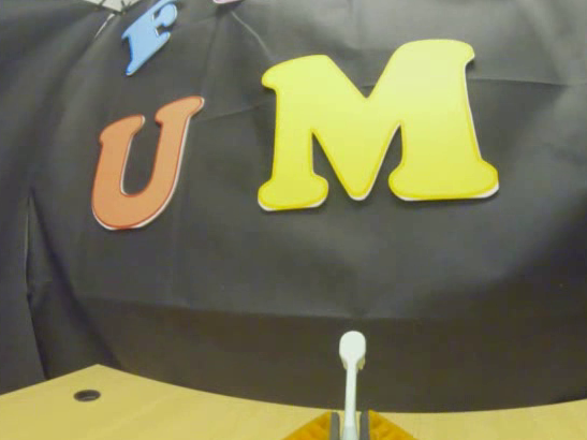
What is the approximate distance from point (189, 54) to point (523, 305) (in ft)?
2.820

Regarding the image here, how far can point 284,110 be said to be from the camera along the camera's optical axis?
556 mm

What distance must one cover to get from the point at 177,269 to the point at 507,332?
52.5 centimetres

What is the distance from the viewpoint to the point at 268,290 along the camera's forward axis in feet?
1.634

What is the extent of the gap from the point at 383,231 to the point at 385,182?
0.078m

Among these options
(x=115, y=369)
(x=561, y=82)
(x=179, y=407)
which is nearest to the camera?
(x=561, y=82)

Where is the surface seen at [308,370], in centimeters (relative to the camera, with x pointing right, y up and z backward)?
(1.7, -25.0, -46.2)

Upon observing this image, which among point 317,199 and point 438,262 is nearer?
point 438,262

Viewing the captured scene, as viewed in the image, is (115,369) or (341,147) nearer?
(341,147)

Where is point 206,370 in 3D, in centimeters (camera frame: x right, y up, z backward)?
(-15.8, -28.3, -52.3)

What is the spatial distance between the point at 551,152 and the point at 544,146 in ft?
0.046

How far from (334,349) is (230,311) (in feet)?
0.573

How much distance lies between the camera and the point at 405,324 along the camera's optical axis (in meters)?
0.419

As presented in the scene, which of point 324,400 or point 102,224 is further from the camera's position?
point 102,224

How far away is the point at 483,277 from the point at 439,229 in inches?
3.68

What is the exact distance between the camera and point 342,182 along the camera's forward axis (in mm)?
491

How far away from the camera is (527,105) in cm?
39.5

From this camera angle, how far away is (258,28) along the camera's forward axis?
63.6 cm

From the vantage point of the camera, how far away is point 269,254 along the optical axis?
0.510m

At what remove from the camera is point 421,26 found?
493 millimetres

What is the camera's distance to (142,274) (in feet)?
1.949

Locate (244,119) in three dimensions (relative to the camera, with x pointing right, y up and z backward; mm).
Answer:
(-92, 204, -591)

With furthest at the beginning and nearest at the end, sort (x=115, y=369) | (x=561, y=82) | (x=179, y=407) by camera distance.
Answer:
(x=115, y=369) > (x=179, y=407) > (x=561, y=82)
